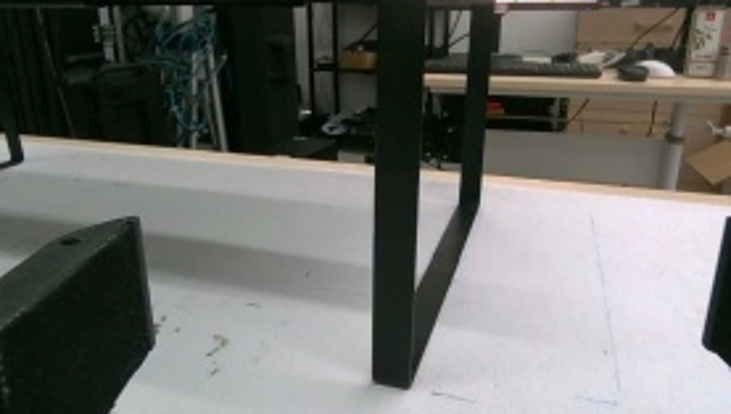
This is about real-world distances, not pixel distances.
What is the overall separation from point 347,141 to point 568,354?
2864mm

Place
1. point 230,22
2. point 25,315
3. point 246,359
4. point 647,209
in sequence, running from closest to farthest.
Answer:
point 25,315 < point 246,359 < point 647,209 < point 230,22

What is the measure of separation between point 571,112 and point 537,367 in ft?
7.813

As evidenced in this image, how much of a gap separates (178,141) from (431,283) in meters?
2.268

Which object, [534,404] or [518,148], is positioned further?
[518,148]

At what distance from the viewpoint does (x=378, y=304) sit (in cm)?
20.4

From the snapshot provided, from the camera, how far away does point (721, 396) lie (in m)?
0.206

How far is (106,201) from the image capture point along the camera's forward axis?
1.355 ft

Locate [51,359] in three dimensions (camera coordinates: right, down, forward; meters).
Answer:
(-0.038, 0.018, 0.069)

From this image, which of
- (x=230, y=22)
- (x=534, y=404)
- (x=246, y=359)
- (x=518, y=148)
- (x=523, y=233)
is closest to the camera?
(x=534, y=404)

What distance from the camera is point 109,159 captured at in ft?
1.700

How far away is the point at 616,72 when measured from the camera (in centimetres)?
135.2

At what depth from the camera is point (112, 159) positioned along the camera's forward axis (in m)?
0.518

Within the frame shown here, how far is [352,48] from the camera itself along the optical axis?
3191 mm

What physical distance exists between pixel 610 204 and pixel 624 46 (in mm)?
2130

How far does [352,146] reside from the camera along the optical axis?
2976 millimetres

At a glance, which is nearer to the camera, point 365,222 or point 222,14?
point 365,222

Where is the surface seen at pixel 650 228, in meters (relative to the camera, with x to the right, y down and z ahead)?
(0.179, 0.013, 0.356)

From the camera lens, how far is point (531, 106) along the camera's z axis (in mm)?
2519

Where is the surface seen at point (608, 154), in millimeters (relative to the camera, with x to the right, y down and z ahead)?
(715, -156, 1672)

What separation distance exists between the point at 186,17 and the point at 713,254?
2.354 m

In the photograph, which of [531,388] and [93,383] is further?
[531,388]

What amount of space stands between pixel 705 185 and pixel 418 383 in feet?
6.912
